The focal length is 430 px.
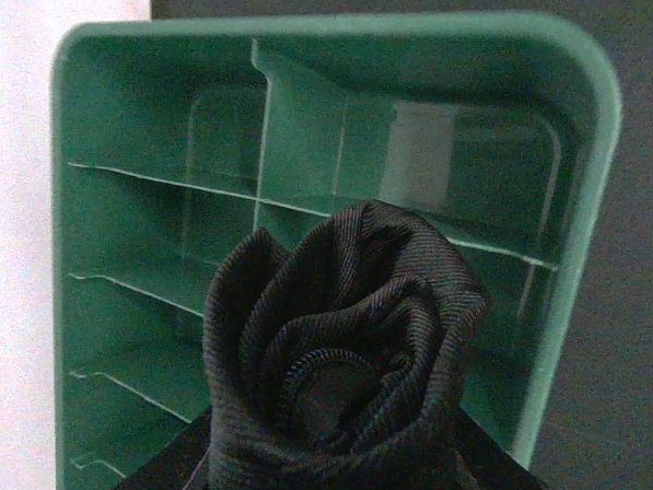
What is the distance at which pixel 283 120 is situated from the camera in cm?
18.2

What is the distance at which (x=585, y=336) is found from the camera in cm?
18.7

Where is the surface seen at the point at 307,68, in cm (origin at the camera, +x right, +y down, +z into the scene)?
(-0.8, -7.6, 18.6)

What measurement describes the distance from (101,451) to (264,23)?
0.26 meters

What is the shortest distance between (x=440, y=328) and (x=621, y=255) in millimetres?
142

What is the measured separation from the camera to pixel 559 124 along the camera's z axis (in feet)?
0.59

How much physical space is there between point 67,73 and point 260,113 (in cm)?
9.8

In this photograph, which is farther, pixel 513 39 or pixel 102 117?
pixel 102 117

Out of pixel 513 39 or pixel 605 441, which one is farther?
pixel 605 441

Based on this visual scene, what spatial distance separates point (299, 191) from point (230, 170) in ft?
0.28

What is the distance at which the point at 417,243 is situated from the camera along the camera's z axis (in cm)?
9.5

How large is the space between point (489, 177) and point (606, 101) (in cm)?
9.6

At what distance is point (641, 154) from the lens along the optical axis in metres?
0.17

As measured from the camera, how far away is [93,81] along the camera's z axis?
0.22 metres

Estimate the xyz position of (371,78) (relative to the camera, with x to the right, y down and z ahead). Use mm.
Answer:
(20, -74, 189)

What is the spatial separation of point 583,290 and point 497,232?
5.0 centimetres

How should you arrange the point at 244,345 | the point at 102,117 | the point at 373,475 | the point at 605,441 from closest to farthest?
the point at 373,475, the point at 244,345, the point at 605,441, the point at 102,117

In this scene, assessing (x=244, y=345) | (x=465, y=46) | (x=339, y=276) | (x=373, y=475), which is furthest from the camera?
(x=465, y=46)

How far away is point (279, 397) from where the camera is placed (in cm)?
8.2

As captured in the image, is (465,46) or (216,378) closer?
(216,378)

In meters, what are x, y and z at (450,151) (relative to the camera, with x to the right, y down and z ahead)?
(0.059, -0.044, 0.204)

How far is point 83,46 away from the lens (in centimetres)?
20.1

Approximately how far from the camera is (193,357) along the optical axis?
0.917 feet
